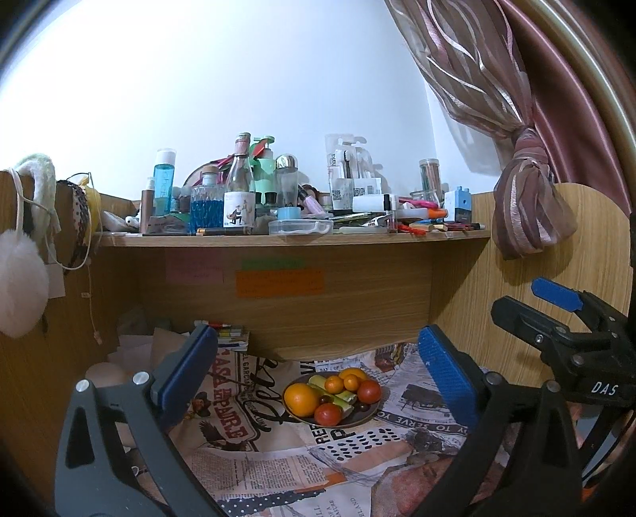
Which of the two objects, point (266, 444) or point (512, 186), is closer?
point (512, 186)

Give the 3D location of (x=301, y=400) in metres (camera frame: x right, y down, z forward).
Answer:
(-0.029, 0.247, 0.366)

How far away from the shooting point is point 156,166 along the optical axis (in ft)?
1.217

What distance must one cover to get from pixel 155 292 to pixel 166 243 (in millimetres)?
281

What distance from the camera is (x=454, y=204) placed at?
18.66 inches

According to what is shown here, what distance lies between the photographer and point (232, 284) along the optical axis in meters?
0.538

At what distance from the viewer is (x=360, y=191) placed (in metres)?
0.534

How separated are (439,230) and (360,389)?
336mm

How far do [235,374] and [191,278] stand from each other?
0.241 m

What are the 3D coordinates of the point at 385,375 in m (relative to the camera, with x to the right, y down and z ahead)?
(0.168, 0.297, 0.542)

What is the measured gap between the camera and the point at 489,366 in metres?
0.399

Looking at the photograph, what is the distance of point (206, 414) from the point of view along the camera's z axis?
36.3 centimetres

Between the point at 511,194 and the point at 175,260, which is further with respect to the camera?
the point at 175,260

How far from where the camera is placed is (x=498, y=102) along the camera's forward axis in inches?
10.98

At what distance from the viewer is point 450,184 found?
0.602 m

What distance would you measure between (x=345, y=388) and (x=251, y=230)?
342 mm

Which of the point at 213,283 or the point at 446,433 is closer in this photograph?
the point at 446,433

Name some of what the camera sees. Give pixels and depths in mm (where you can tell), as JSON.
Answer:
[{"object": "knotted curtain", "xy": [525, 206], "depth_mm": 250}, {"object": "white pom-pom", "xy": [20, 274]}, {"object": "wooden shelf", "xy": [294, 238], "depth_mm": 339}]
